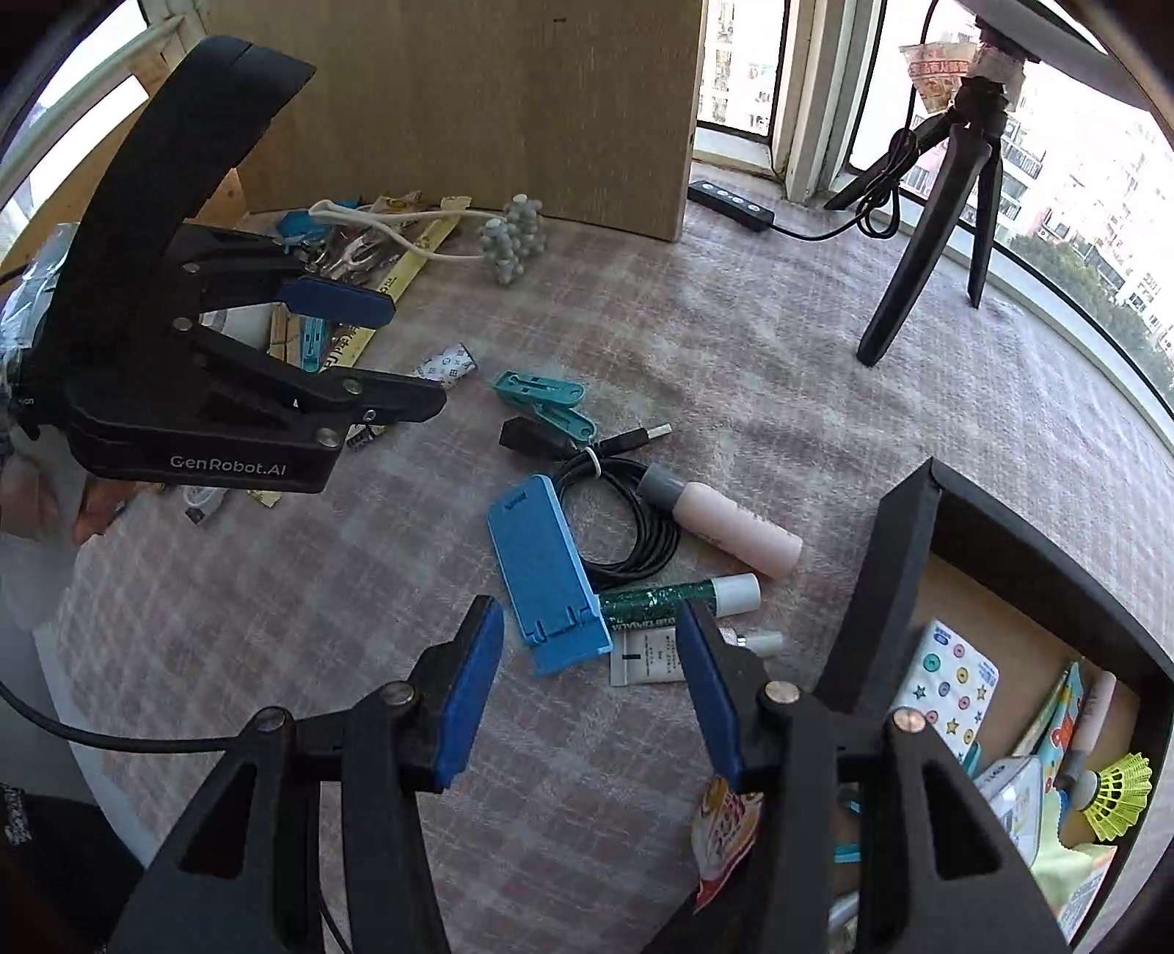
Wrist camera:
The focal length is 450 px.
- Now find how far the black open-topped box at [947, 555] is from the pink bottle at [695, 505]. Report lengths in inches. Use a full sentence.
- The actual distance between the pink bottle at [695, 505] and the black open-topped box at [947, 555] is close to 5.2 inches.
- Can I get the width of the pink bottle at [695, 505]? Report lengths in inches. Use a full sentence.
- Side to side, the width of the pink bottle at [695, 505] is about 0.7 inches.
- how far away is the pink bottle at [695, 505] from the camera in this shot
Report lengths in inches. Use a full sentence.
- Along the camera's viewing axis, the pink bottle at [695, 505] is 6.8 inches out.
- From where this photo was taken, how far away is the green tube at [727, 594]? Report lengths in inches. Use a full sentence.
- The range from the camera to the green tube at [727, 594] is 6.4 inches.
